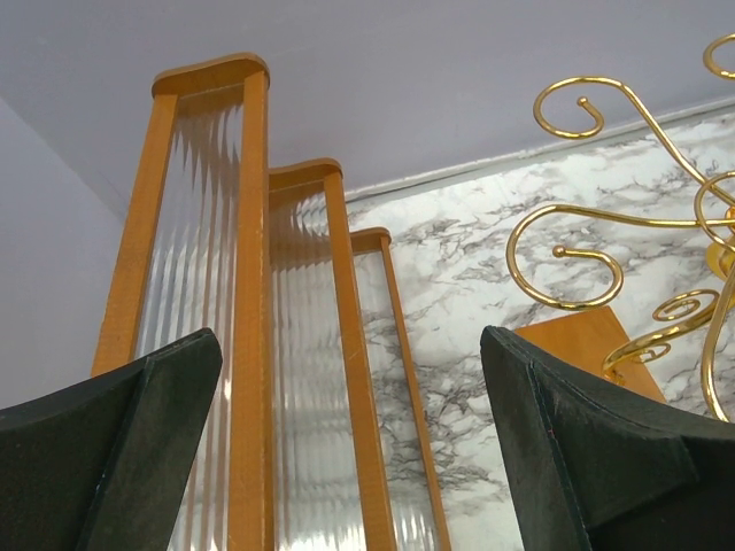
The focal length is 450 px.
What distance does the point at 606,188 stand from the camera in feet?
2.110

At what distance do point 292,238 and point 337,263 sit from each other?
79 mm

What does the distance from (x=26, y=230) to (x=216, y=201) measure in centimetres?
28.8

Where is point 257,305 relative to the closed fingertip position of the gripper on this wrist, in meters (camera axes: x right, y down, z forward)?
(-0.060, -0.004, 0.115)

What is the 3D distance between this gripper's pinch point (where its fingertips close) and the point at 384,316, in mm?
434

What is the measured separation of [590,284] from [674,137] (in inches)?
12.25

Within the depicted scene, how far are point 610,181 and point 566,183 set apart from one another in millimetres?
60

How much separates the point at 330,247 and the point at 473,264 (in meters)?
0.231

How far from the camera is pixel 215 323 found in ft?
0.931

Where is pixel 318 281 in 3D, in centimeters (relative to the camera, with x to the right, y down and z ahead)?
(-6.0, 0.0, 51.4)

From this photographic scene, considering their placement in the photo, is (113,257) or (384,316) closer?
(384,316)

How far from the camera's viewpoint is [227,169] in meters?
0.356

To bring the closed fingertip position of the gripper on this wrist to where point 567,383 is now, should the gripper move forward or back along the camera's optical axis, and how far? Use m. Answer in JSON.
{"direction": "back", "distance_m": 0.055}

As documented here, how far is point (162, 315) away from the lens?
0.952 feet

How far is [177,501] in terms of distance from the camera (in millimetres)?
116

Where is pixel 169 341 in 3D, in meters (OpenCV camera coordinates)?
(-0.128, 0.038, 0.284)

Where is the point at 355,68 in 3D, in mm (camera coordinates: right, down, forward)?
(-20, -266, 559)

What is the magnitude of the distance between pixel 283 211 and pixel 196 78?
0.161 metres

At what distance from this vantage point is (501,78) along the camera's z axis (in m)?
0.611

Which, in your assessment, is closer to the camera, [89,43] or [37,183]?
[89,43]

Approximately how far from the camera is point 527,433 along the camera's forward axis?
0.360 feet

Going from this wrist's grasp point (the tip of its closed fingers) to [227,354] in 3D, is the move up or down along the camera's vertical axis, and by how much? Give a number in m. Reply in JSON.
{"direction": "down", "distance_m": 0.025}

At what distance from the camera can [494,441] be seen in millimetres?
478

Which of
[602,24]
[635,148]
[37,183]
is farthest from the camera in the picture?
[635,148]

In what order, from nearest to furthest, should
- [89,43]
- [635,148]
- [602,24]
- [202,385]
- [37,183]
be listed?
1. [202,385]
2. [89,43]
3. [37,183]
4. [602,24]
5. [635,148]

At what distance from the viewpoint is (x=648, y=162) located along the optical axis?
0.658 metres

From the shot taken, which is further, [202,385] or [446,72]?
[446,72]
